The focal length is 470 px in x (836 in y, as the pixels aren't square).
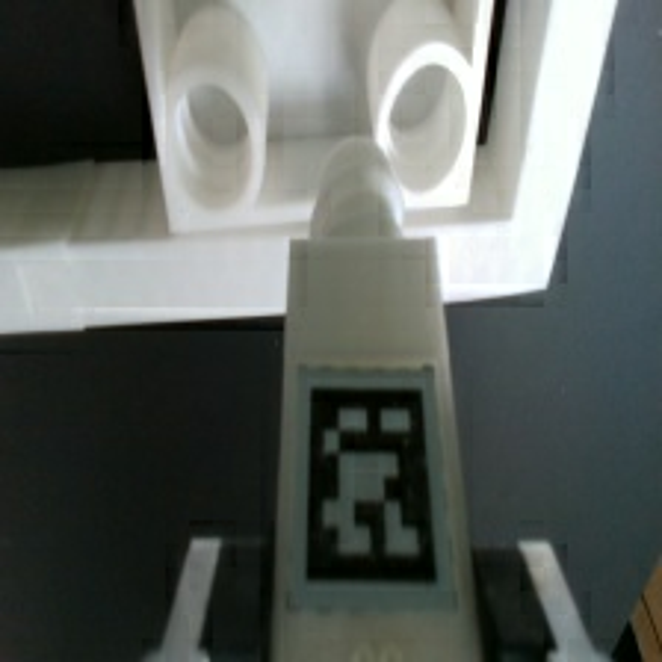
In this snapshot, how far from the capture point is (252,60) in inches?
5.98

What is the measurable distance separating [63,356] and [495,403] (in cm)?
21.1

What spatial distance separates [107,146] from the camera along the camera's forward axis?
0.18 metres

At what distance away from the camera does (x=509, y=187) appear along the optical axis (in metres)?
0.17

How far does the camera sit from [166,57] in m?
0.14

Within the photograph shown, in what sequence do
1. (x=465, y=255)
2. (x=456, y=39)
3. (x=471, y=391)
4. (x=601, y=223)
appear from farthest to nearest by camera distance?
(x=471, y=391), (x=601, y=223), (x=465, y=255), (x=456, y=39)

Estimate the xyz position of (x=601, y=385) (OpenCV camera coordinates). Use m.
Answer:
(0.141, 0.018, 0.248)

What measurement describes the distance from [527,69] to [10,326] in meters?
0.19

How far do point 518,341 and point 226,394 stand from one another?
14.6cm

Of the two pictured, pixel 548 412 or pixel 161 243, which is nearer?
pixel 161 243

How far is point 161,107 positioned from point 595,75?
0.14 metres

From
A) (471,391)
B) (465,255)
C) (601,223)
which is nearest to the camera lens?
(465,255)

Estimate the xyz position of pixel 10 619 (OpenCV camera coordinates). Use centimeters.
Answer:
(-20.1, 10.2, 28.8)

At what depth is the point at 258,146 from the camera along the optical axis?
15.3cm

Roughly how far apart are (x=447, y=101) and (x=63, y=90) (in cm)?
13.8

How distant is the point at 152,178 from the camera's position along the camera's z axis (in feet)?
0.57

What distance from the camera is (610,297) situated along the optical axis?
225 millimetres

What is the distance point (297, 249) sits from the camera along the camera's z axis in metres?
0.09

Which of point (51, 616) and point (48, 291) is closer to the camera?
point (48, 291)

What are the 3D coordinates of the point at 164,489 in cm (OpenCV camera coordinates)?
(-9.3, 5.0, 25.2)

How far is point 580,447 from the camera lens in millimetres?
267

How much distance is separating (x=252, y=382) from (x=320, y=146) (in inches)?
3.24

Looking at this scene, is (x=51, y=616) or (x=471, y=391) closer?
(x=471, y=391)
